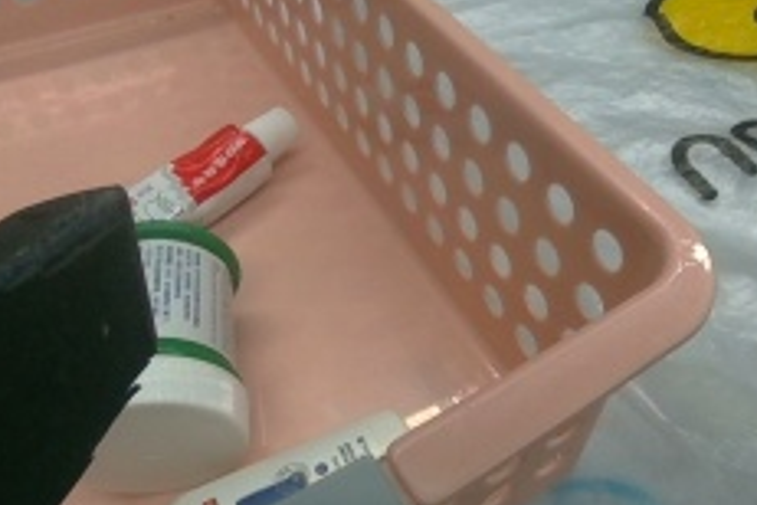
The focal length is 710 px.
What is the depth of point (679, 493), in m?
0.179
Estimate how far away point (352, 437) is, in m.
0.150
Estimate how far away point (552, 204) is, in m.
0.150
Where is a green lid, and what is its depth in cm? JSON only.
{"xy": [198, 237], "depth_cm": 18.0}
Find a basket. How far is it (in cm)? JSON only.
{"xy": [624, 270], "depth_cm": 13.6}
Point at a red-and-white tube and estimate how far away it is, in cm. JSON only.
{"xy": [214, 165], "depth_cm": 22.2}
